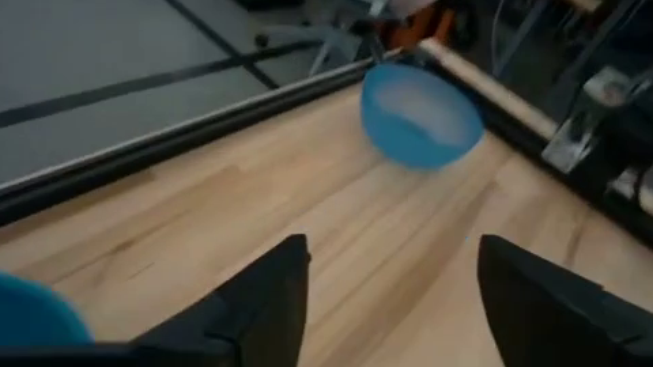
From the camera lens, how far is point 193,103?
70.04 inches

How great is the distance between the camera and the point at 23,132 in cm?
144.7

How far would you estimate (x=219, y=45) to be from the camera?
2.120 m

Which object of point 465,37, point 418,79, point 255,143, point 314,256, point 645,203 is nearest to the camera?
point 314,256

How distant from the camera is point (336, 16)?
7.957ft

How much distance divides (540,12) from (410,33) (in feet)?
3.077

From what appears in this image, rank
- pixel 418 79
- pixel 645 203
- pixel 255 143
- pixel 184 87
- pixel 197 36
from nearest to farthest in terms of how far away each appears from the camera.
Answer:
pixel 255 143, pixel 418 79, pixel 645 203, pixel 184 87, pixel 197 36

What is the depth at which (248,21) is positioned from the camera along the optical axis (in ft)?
7.725

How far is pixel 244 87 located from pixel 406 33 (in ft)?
2.948

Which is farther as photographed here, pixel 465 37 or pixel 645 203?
pixel 465 37

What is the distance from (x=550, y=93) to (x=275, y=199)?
2.944 metres

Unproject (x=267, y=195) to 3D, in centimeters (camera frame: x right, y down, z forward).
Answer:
(-6.1, 1.2, 46.4)

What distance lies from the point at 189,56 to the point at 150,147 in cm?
167.9

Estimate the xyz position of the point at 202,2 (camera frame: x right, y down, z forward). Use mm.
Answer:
(-646, -949, 2339)

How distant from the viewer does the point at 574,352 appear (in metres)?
0.065

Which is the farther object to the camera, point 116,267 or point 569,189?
point 569,189

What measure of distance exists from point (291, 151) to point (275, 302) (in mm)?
453

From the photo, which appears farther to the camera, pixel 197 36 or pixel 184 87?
pixel 197 36

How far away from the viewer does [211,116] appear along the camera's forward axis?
1.636 feet

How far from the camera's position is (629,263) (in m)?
0.580

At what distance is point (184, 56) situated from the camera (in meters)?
1.971

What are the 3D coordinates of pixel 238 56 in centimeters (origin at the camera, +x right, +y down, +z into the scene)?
(-41.0, -60.0, 210.8)

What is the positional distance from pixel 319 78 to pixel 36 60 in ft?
4.959
